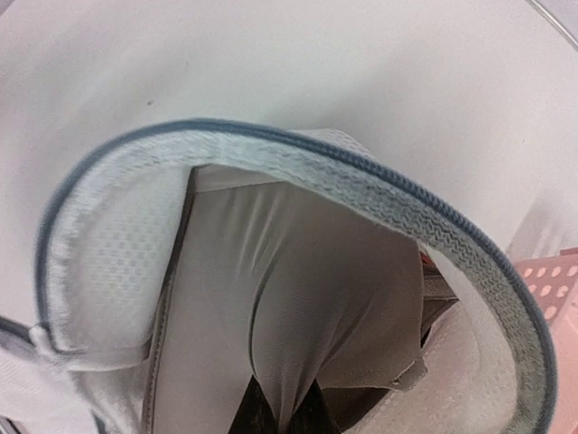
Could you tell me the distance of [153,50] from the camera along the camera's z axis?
0.23 m

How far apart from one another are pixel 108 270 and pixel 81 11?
31.7cm

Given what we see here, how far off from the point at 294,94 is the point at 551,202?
0.23m

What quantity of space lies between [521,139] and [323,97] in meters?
0.17

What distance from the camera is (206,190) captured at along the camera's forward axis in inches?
4.54

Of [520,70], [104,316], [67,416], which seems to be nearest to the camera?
[104,316]

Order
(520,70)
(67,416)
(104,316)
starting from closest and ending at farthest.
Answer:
(104,316) → (67,416) → (520,70)

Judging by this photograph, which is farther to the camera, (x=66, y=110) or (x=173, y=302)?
(x=66, y=110)

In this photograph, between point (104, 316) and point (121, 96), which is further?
point (121, 96)

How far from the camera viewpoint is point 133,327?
0.12m

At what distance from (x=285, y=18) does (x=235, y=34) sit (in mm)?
43

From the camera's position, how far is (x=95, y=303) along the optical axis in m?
0.10

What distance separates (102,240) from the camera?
0.309ft

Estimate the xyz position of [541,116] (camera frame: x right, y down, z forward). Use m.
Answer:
(0.227, -0.090, 0.217)

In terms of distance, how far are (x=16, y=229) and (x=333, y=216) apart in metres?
0.28

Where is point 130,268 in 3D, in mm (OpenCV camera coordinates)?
(-56, 18, 104)

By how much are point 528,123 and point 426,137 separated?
0.358 ft

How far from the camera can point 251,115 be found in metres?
0.22

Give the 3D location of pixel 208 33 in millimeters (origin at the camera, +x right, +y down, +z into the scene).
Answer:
(-66, -152, 231)

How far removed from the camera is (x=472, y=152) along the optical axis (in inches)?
8.41

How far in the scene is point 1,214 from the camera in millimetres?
216

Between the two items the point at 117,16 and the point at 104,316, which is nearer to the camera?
the point at 104,316

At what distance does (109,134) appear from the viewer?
221 mm
